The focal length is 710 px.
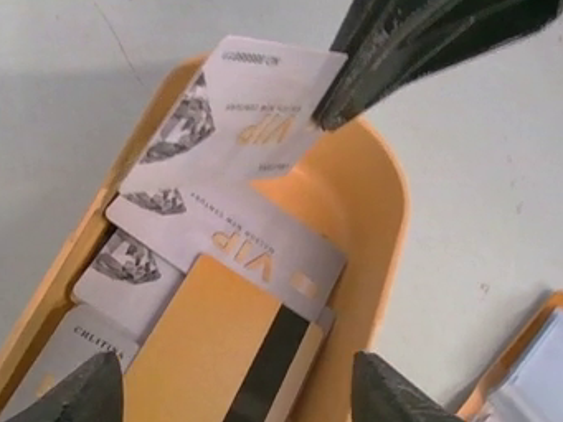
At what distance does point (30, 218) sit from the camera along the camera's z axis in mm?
248

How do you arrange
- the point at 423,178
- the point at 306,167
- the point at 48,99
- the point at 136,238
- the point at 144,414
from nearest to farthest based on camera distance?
the point at 144,414 → the point at 136,238 → the point at 48,99 → the point at 306,167 → the point at 423,178

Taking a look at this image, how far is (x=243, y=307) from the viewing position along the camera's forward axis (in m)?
0.250

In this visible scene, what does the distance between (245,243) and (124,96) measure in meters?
0.082

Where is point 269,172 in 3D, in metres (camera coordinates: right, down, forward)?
(-0.005, -0.013, 0.251)

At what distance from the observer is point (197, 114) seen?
19.1 centimetres

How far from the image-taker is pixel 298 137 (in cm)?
24.1

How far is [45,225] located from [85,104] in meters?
0.059

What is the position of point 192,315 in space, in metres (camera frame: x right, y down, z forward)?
(-0.031, 0.036, 0.240)

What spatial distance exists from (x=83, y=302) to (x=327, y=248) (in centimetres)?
10.2

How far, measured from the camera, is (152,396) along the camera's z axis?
0.219 meters

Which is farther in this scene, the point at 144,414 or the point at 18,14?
the point at 18,14

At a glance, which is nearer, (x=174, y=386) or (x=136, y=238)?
(x=174, y=386)

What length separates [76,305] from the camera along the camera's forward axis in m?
0.227

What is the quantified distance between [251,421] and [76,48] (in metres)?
0.169

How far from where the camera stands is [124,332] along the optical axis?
0.749 feet

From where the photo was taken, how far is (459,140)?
370 millimetres

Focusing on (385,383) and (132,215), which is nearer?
(385,383)

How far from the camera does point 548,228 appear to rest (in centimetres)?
36.7

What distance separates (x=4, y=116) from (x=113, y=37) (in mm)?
66

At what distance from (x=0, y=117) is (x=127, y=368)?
0.363 feet

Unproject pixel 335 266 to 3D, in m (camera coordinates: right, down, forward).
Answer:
(0.021, 0.022, 0.282)

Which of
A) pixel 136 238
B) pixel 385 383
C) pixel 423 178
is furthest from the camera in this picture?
pixel 423 178
